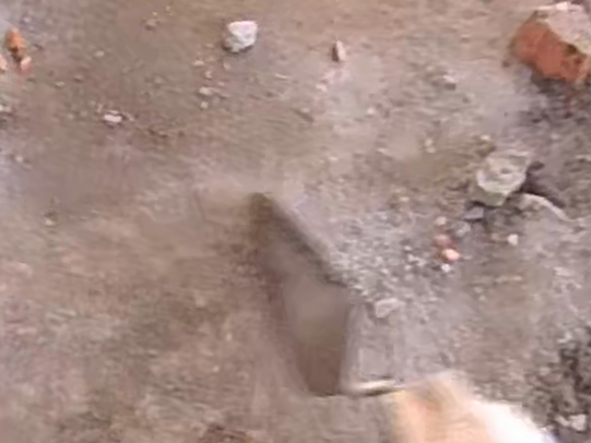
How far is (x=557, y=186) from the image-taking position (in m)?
0.678

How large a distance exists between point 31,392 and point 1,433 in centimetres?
3.5

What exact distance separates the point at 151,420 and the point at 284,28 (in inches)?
13.41

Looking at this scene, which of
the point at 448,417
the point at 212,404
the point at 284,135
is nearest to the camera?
the point at 448,417

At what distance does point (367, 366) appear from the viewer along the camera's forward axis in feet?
2.034

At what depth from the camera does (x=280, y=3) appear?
72.0 centimetres

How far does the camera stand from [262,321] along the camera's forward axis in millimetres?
627

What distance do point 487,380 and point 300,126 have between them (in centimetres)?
24.3

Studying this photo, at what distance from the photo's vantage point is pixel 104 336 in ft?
2.011

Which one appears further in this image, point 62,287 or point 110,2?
point 110,2

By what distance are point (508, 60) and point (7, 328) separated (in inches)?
17.98

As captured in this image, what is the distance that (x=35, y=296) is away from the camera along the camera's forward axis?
24.41 inches

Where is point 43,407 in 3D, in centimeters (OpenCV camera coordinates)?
(-18.2, 13.5, 59.2)

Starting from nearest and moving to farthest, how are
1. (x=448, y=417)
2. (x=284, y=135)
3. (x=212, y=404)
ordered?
(x=448, y=417) → (x=212, y=404) → (x=284, y=135)

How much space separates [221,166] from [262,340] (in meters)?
0.144

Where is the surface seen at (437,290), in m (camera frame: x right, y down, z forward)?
(0.107, 0.053, 0.648)

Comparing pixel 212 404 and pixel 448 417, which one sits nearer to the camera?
pixel 448 417

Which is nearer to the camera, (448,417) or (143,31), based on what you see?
(448,417)

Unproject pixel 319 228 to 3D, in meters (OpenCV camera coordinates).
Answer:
(0.018, 0.006, 0.655)

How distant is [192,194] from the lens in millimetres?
655

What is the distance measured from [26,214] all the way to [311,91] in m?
0.250

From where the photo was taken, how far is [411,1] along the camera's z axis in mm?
729

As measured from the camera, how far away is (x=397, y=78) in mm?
704
